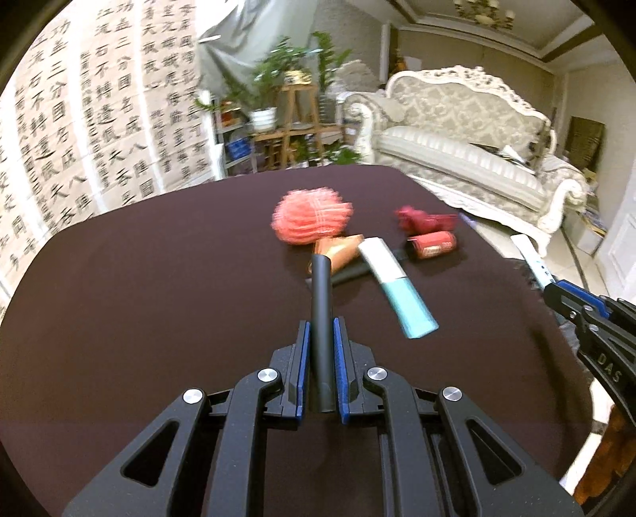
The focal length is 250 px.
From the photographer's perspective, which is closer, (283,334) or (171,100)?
(283,334)

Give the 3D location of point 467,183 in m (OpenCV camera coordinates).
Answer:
(0.963, -0.555, 1.333)

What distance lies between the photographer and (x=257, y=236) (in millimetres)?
256

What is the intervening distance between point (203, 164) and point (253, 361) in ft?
3.951

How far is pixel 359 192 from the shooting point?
33.7 centimetres

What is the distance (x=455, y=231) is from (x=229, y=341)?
0.278m

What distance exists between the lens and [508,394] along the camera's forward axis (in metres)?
0.124

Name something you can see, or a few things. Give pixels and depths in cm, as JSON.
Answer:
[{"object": "black tube", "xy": [321, 302], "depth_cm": 12.6}, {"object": "dark table", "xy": [139, 302], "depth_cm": 18.3}]

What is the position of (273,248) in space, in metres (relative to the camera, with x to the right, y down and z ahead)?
(-0.048, -0.019, 0.239)

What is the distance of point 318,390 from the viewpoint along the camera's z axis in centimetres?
9.5

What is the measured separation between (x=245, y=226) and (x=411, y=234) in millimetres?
189

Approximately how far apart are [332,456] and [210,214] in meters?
0.297

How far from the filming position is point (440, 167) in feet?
4.465

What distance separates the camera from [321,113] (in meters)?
1.267

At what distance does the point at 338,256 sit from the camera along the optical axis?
20.0 centimetres

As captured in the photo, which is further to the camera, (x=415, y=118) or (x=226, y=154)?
(x=415, y=118)

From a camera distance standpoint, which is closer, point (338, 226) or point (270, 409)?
point (270, 409)

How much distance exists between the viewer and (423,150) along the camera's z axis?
53.63 inches
